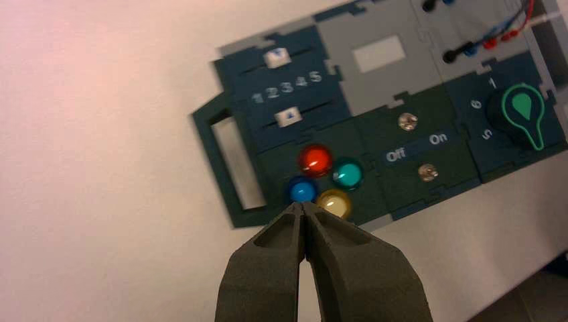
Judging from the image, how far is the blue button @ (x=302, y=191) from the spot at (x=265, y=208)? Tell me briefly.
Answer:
Somewhere around 3.9 cm.
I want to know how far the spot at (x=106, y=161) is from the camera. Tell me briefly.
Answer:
Its depth is about 35.3 cm.
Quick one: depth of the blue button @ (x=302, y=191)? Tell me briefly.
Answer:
Depth: 26.8 cm.
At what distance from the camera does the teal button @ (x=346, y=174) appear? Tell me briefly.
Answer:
Its depth is about 27.1 cm.
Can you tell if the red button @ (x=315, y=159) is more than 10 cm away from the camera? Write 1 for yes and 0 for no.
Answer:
1
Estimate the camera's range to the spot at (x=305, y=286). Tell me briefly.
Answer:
Roughly 35.8 cm from the viewpoint.
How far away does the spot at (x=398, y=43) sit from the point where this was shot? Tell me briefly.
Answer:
28.7 cm, roughly.
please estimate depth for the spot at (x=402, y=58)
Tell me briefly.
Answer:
28.7 cm from the camera.
